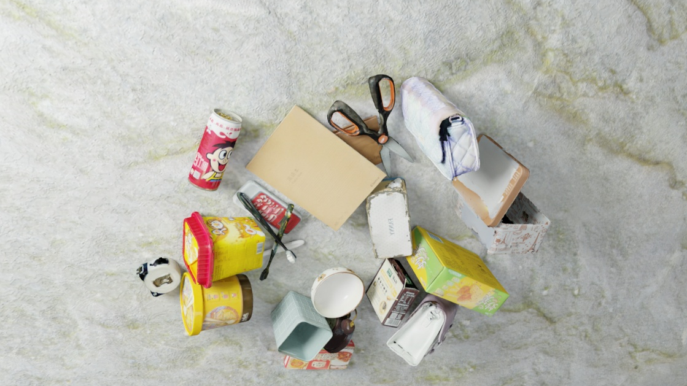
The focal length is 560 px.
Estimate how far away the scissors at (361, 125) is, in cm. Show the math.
Opposite edges: (338, 100), (390, 176)
True span across the line of sight ≈ 17.0 cm
Apparent span = √((390 - 338)² + (176 - 100)²) = 92 px
Depth = focal length · true span / apparent span = 560 · 17.0 / 92 = 103.5 cm
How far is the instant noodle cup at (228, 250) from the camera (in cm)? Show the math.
Opposite edges: (182, 249), (264, 249)
True span across the line of sight ≈ 14.9 cm
Apparent span = 264 - 182 = 82 px
Depth = focal length · true span / apparent span = 560 · 14.9 / 82 = 101.8 cm
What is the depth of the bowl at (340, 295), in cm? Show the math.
Opposite edges: (310, 292), (364, 292)
True span across the line of sight ≈ 11.4 cm
Apparent span = 364 - 310 = 54 px
Depth = focal length · true span / apparent span = 560 · 11.4 / 54 = 118.2 cm
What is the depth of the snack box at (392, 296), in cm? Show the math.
Opposite edges: (406, 272), (379, 320)
True span across the line of sight ≈ 11.9 cm
Apparent span = √((406 - 379)² + (320 - 272)²) = 55 px
Depth = focal length · true span / apparent span = 560 · 11.9 / 55 = 121.2 cm
